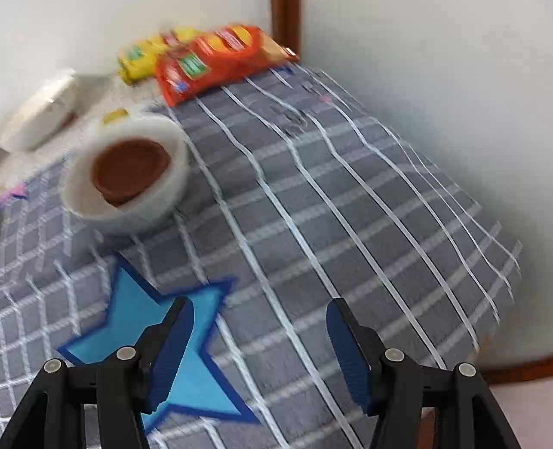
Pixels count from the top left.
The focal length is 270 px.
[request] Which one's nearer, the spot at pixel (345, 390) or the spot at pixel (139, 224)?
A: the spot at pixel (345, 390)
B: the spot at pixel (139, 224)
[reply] A
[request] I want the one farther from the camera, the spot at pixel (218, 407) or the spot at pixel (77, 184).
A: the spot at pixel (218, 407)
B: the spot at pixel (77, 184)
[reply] B
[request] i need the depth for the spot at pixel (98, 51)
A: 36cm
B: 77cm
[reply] A
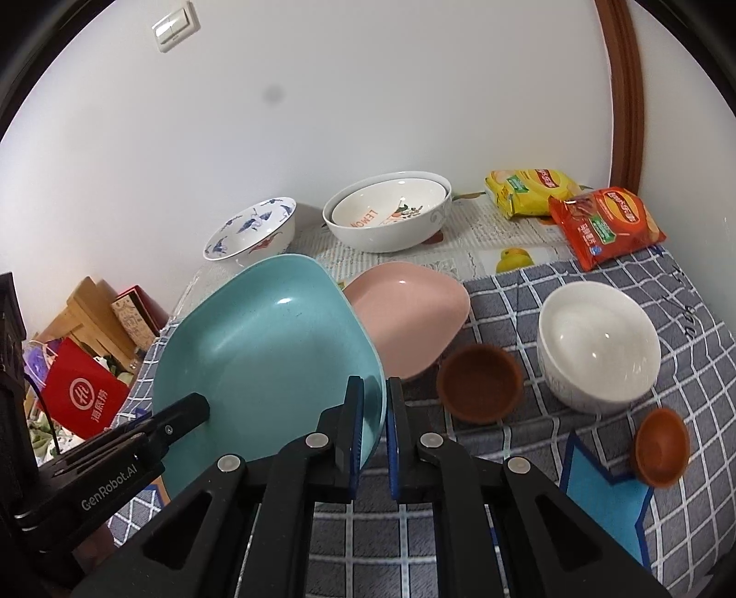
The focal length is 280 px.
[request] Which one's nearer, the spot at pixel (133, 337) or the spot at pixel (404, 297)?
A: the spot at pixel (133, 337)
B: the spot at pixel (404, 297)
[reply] B
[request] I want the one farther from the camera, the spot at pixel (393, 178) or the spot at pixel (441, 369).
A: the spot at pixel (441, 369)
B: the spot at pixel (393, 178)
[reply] B
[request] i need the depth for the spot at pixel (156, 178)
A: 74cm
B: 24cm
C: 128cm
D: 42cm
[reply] D
